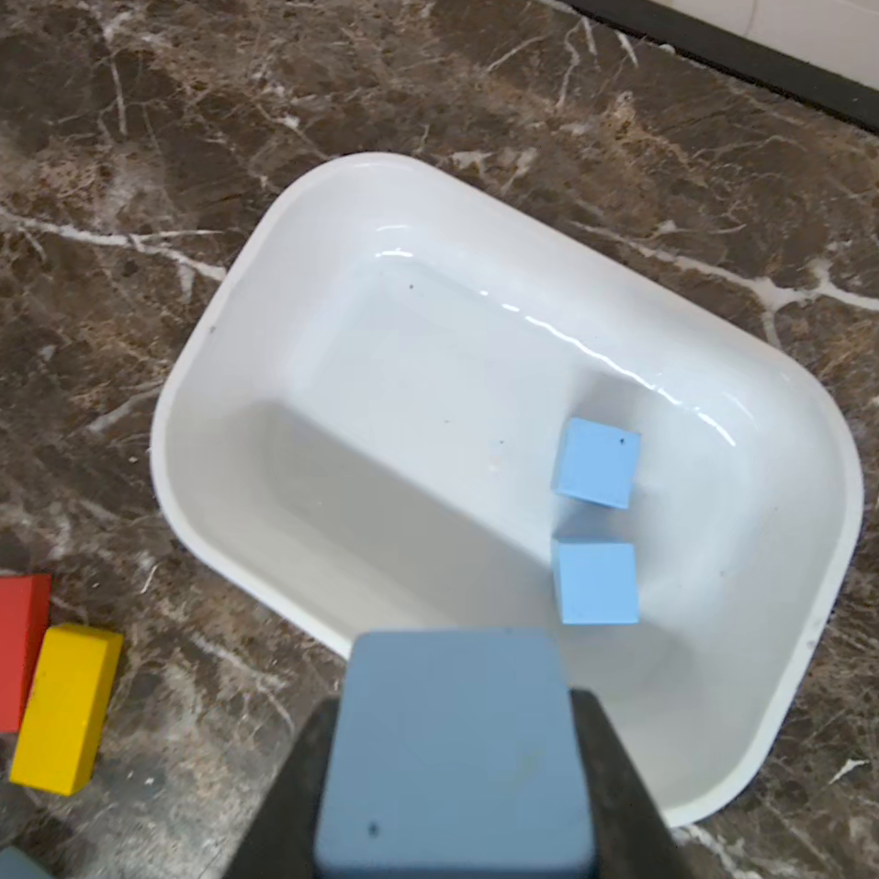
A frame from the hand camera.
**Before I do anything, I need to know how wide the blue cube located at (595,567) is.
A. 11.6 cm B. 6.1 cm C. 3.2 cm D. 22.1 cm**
C

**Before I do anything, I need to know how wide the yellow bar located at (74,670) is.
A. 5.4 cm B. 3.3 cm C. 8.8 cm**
B

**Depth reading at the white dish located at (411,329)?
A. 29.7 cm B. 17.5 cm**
A

